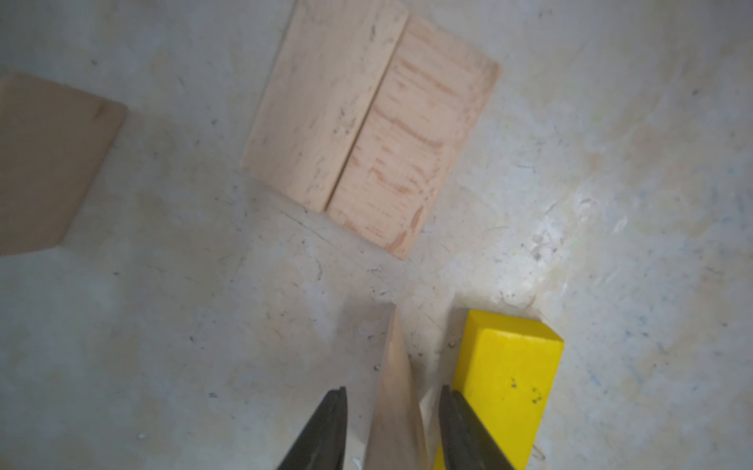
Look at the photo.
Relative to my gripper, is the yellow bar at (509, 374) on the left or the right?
Easy: right.

